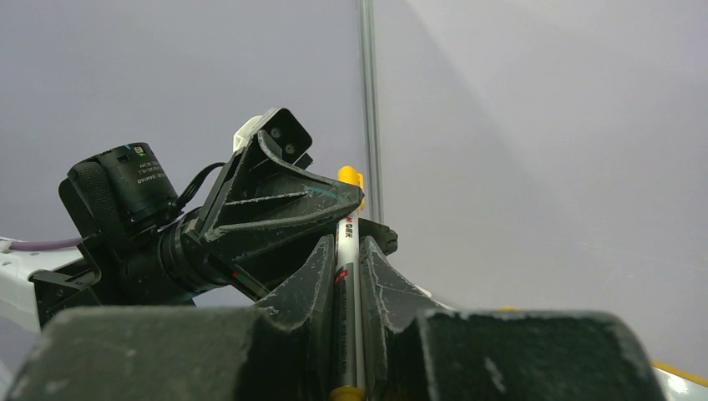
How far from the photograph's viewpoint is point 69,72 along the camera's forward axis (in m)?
0.60

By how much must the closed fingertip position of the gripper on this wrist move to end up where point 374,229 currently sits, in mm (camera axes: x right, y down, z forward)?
(14, -2, 48)

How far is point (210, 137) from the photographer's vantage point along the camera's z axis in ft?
2.44

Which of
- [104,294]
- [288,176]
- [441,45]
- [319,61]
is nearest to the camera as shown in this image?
[288,176]

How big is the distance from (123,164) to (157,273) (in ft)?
0.26

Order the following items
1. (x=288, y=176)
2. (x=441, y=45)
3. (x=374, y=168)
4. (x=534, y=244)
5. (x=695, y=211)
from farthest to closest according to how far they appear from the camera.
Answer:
(x=374, y=168) → (x=441, y=45) → (x=534, y=244) → (x=695, y=211) → (x=288, y=176)

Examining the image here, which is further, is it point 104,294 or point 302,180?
point 104,294

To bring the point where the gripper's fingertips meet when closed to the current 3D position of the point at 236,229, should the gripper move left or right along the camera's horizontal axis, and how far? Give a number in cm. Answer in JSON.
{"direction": "left", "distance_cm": 5.6}

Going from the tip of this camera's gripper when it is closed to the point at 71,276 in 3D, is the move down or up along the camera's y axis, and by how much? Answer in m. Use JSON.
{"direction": "down", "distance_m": 0.041}

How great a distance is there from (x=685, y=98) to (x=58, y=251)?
2.533ft

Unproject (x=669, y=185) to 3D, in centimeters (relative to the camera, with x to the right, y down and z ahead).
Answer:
(47.6, -2.5, 53.7)

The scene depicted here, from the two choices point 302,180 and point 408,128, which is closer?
point 302,180

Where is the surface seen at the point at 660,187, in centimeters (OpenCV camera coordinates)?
(47.1, -2.2, 54.6)

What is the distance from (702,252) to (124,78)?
0.98 metres

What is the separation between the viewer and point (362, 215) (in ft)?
3.39

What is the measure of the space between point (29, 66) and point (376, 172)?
2.444ft

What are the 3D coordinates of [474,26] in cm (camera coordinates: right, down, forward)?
(24.4, -35.0, 71.5)

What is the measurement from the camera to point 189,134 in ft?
2.35

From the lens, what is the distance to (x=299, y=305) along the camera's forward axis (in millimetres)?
79

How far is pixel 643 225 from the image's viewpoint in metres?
0.57

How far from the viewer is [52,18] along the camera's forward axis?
0.58m

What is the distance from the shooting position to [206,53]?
0.72 meters

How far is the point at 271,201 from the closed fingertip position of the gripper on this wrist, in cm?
6.6

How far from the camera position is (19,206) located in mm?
581

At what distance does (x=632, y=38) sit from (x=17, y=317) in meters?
0.80

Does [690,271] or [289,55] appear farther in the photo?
[289,55]

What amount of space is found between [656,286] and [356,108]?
728mm
